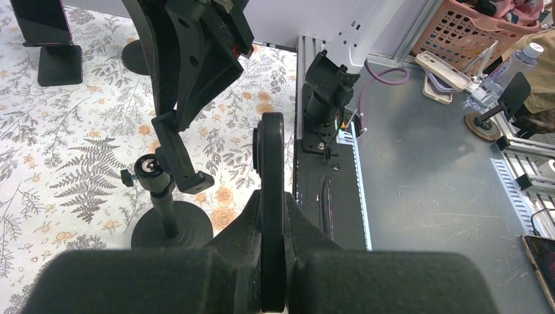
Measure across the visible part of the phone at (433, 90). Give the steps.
Real size ~ 8.1 cm
Edges: (424, 84), (449, 102)
Apparent size = sqrt((449 - 424)**2 + (102 - 84)**2) = 31 px
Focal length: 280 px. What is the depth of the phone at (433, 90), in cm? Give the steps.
Depth = focal length * real size / apparent size = 280 * 8.1 / 31 = 73.2 cm
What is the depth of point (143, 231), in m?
0.395
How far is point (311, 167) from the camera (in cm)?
53.5
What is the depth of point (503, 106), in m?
0.636
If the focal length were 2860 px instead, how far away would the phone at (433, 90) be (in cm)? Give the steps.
Depth = focal length * real size / apparent size = 2860 * 8.1 / 31 = 747.3 cm
